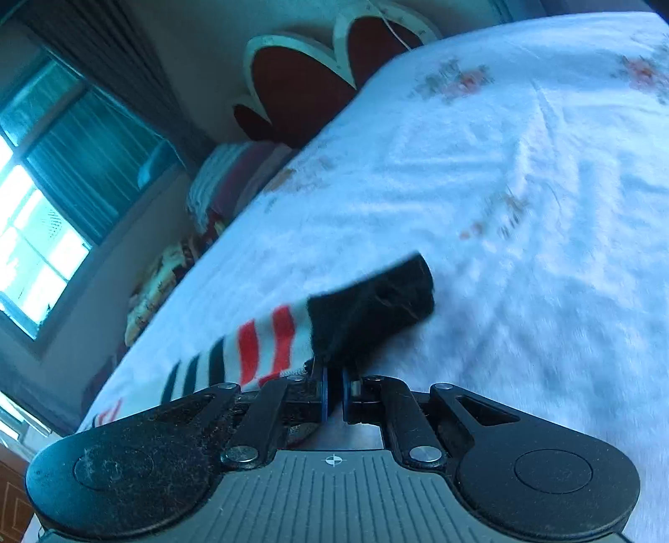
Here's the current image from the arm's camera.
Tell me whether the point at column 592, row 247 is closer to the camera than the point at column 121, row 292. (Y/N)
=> Y
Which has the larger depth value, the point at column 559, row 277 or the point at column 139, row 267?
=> I'd go with the point at column 139, row 267.
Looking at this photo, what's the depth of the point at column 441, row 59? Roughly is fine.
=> 36 centimetres, roughly.
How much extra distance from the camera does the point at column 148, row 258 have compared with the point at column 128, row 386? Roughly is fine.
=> Looks like 127 centimetres.
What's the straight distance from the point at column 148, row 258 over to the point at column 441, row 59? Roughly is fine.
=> ~178 centimetres
